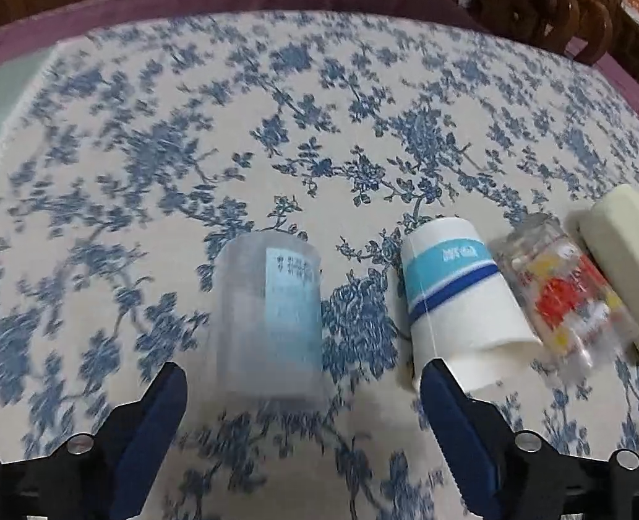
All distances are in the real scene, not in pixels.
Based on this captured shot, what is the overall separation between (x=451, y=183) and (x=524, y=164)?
0.348 feet

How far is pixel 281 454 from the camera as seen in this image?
18.0 centimetres

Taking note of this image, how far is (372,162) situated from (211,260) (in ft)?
0.498

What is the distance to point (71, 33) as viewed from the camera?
63.3 centimetres

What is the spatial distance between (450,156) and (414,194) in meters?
0.069

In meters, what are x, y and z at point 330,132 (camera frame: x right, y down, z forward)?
(0.010, -0.110, 0.316)

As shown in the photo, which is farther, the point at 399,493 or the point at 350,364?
the point at 350,364

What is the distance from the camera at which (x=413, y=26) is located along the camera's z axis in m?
0.481

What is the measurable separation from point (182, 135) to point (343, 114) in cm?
14.6

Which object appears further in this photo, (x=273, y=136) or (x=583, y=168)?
(x=583, y=168)

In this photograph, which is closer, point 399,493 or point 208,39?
point 399,493

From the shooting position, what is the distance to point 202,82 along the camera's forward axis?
341 millimetres

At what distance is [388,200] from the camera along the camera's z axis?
11.05 inches

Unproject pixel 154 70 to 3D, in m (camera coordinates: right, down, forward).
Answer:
(-0.177, -0.208, 0.349)

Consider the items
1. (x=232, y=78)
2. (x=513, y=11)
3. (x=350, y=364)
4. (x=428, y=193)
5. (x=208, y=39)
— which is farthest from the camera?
(x=513, y=11)

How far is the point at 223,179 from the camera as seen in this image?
274mm

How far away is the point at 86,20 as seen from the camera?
0.672 meters

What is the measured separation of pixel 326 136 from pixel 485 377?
0.224 m

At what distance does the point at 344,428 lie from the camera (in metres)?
0.191

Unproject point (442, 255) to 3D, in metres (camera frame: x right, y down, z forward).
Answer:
(0.067, -0.003, 0.199)

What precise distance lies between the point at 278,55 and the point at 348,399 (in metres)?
0.362

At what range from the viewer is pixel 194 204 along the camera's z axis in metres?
0.258

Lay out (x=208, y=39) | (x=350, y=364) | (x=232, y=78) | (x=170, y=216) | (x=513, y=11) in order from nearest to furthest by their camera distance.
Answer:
(x=350, y=364)
(x=170, y=216)
(x=232, y=78)
(x=208, y=39)
(x=513, y=11)
